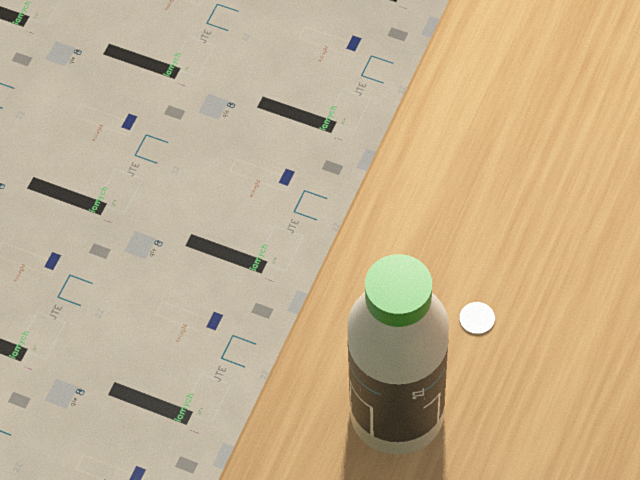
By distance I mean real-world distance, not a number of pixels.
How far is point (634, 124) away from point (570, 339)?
0.135 meters

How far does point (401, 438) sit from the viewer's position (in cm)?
104.7

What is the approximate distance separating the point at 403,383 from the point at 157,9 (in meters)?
1.112

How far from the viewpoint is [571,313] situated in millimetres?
1100

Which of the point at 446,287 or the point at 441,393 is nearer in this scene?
the point at 441,393

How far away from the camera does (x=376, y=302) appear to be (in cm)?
95.4

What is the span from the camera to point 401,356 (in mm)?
977

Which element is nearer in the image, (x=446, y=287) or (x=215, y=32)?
(x=446, y=287)

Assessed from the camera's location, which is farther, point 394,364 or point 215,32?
point 215,32

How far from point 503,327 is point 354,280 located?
0.081m

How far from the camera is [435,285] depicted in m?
1.110

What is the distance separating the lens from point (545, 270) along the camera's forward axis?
3.651 feet

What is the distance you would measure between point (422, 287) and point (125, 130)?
1059 mm

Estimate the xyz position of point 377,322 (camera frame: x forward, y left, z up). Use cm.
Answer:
(96.9, -2.6, -3.7)

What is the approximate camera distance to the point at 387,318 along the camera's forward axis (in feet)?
3.141

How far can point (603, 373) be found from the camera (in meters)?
1.083

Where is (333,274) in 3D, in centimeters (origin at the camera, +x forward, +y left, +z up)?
(111.5, -0.7, -1.8)
